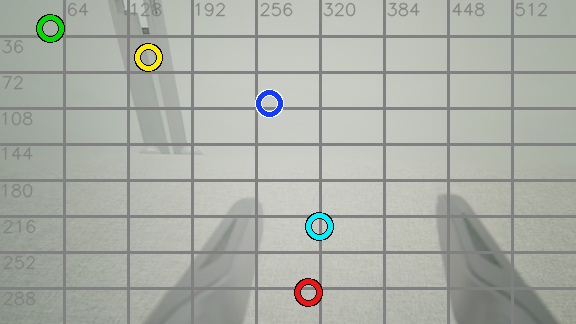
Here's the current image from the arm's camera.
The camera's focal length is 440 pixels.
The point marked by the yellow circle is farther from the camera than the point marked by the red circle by 18.9 inches.
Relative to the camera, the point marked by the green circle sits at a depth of 29.6 inches.
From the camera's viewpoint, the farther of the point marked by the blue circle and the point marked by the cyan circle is the point marked by the blue circle.
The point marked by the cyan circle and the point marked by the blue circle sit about 17.4 inches from each other.
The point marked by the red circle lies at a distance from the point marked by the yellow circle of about 23.5 inches.
